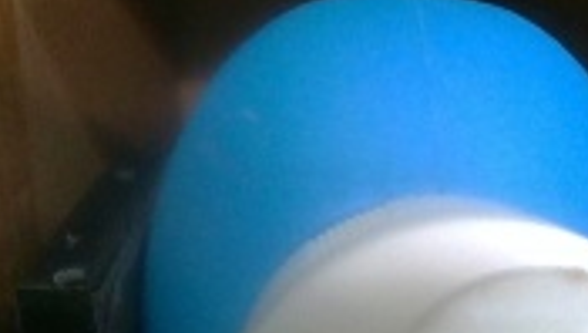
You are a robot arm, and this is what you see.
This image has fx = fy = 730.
Seen from the camera, the surface at (347, 193) lies at a depth of 0.068 m.
The range from the camera to the surface at (243, 257) is 0.070 m.
The surface at (408, 146) lies at roughly 0.070 m from the camera.
